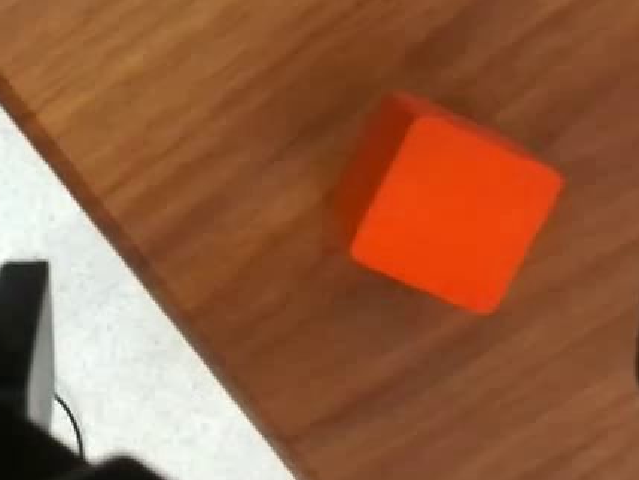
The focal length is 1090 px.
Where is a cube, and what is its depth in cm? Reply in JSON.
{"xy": [459, 216], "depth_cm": 19.2}
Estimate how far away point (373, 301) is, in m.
0.234
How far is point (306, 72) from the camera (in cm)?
22.0
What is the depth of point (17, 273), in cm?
14.5
